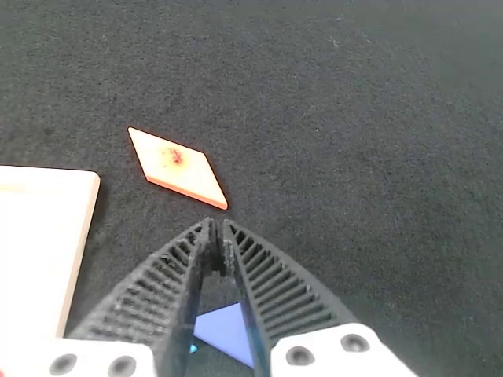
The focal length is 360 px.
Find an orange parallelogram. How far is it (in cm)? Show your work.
Pixel: (178, 167)
Endpoints: (169, 189), (186, 147)
Size in the image = sqrt((186 - 169)^2 + (189 - 147)^2) = 45 px
Real size: about 2.6 cm
Depth = focal length * real size / size in the image = 360 * 2.6 / 45 = 20.8 cm
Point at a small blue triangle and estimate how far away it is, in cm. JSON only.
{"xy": [228, 330], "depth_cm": 16.0}
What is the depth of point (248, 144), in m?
0.22
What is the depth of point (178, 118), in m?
0.23
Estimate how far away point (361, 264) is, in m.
0.19
